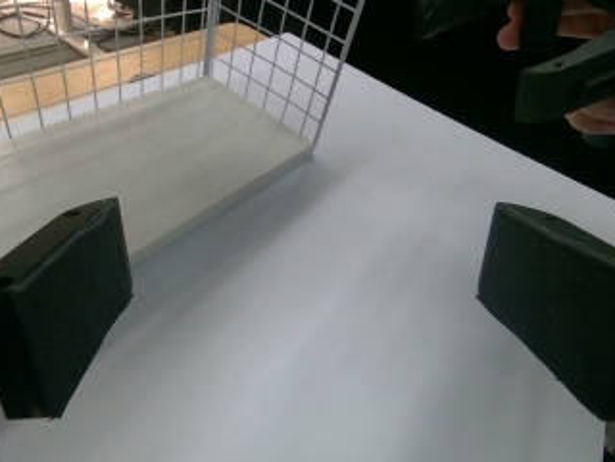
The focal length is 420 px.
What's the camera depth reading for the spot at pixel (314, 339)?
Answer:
around 11.0 inches
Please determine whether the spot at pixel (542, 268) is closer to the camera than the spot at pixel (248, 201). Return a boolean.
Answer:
true
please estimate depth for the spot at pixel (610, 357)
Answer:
around 2.9 inches
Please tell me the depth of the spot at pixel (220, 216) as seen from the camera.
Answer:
around 13.1 inches
